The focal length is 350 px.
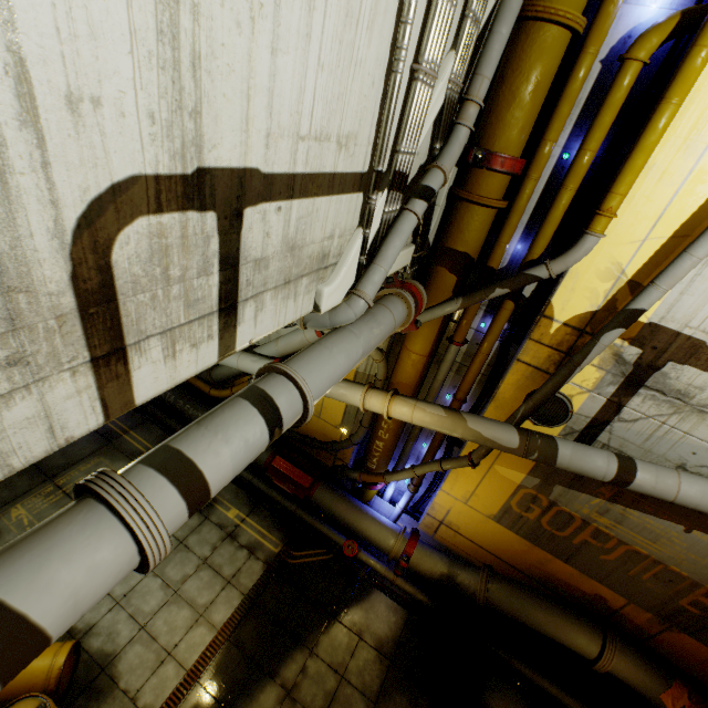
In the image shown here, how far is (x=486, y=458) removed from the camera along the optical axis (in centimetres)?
777

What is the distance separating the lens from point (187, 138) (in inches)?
68.8

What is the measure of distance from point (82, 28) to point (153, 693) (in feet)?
29.9

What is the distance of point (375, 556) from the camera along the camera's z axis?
9039 millimetres

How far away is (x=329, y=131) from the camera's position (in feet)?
8.75

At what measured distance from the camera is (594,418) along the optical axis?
20.7 ft

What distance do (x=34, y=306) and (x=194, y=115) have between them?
1.14m

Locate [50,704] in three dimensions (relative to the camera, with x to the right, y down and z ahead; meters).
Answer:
(-4.39, 5.06, 5.12)

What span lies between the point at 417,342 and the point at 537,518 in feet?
15.6

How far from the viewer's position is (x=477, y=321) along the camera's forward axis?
7.08 m

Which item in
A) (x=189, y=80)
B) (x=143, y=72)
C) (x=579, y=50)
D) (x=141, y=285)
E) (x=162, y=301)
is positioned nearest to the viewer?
(x=143, y=72)

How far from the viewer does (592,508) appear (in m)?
7.04

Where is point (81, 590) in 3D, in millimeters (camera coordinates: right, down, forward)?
(-1273, 1102, 1652)

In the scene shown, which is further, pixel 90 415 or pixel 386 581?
pixel 386 581

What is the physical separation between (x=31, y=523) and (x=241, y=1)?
35.2ft

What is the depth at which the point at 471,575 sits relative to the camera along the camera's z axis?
805 centimetres

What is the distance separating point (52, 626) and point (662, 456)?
7.98 metres

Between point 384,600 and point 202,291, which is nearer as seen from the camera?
point 202,291

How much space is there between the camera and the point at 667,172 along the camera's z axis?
4617 mm

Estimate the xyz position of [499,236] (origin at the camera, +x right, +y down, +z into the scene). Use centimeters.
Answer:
(243, -197, 591)

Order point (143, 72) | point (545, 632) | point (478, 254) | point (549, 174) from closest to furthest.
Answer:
1. point (143, 72)
2. point (549, 174)
3. point (478, 254)
4. point (545, 632)

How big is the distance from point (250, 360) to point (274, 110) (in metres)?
6.87

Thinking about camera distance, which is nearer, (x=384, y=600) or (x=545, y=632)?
(x=545, y=632)
